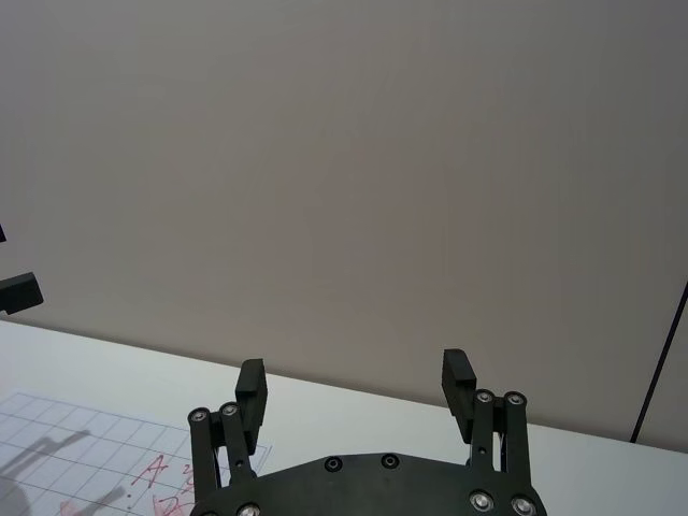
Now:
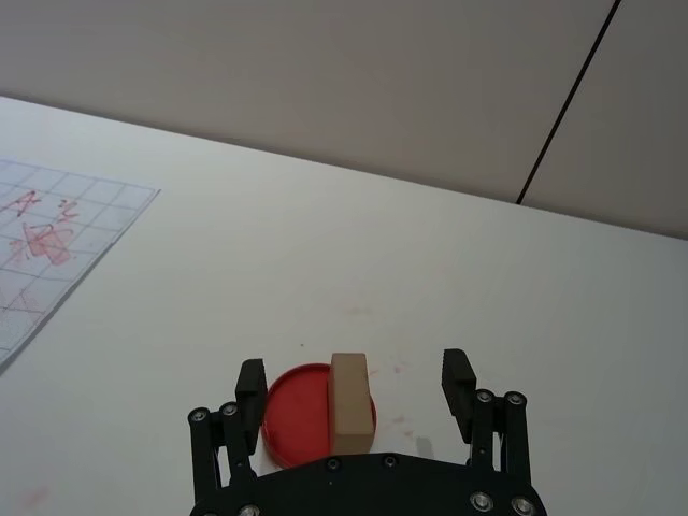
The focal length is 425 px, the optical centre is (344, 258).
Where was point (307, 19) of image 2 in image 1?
[402, 289]
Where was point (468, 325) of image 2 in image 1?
out of view
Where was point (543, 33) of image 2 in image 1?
[626, 296]
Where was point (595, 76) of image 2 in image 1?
out of view
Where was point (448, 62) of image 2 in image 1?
[536, 319]
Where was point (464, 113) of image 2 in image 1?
[558, 360]
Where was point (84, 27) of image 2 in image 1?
[212, 296]
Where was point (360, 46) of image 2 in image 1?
[450, 308]
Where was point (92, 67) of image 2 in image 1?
[213, 323]
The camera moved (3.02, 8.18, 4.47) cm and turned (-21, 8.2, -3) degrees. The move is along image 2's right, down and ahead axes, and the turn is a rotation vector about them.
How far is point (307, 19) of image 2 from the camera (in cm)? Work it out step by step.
Match in image 1: (402, 289)
Lens distortion: small
With the camera's turn undone = (402, 289) rotated by (21, -8.2, 3) degrees = (344, 131)
Disparity in y = 131 - 19 = 112 px
Pixels from centre = 131 - 258 = -127 px
Depth = (focal length × move down - pixels from centre × move ahead) / disparity = (425 × 8.18 - (-127) × 4.47) / 112 = (3476.5 - (-567.69)) / 112 = 4044.19 / 112 = 36.1 cm
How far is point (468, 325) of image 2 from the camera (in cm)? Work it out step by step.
Match in image 1: out of view, so can't triangulate
Depth by eye ≈ 30.7 cm
